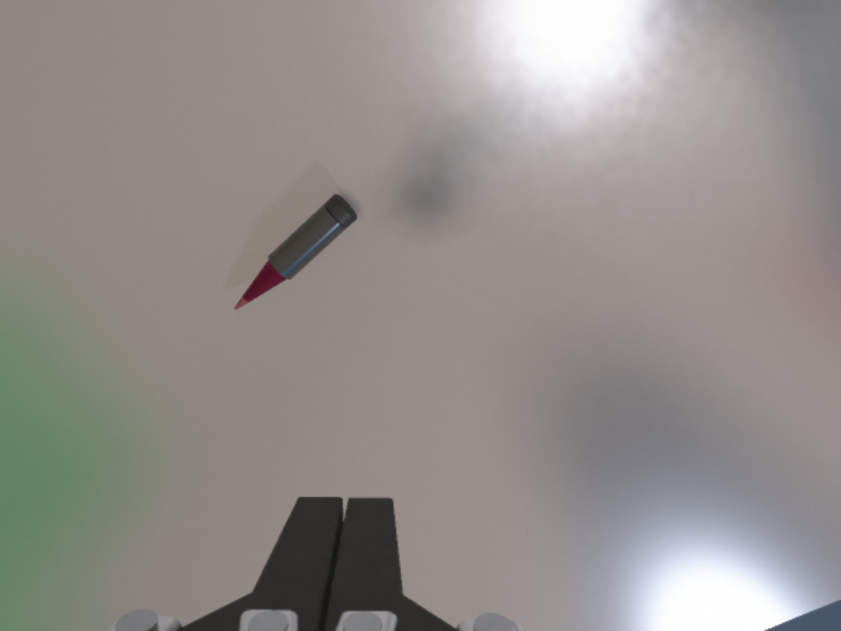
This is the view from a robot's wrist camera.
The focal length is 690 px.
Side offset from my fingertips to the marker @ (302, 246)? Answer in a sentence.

The sideways correction needed to align the end effector with the marker @ (302, 246) is 5 cm to the left.

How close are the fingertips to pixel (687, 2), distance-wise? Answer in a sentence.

The gap from the gripper tips to pixel (687, 2) is around 37 cm.

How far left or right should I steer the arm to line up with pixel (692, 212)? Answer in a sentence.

For the fingers to line up with pixel (692, 212), the hand should shift 18 cm to the right.

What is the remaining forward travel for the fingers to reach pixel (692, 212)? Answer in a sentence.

Depth-wise, along the approach, pixel (692, 212) lies in front of the fingers by 30 cm.

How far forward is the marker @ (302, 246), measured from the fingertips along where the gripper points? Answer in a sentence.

Looking down the gripper's axis, the fingertips are behind the marker @ (302, 246) by 29 cm.

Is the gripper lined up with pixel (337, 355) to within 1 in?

No

